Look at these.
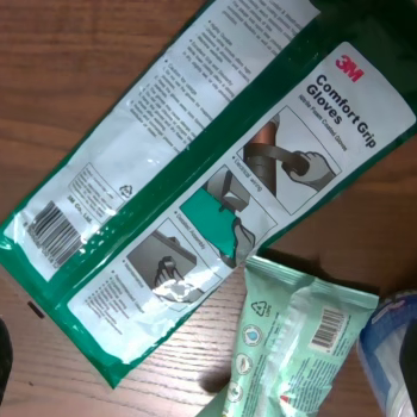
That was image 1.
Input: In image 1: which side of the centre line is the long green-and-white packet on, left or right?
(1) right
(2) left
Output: 1
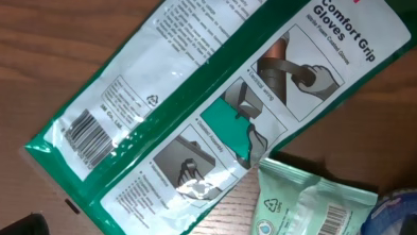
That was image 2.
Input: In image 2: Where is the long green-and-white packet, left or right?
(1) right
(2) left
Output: 1
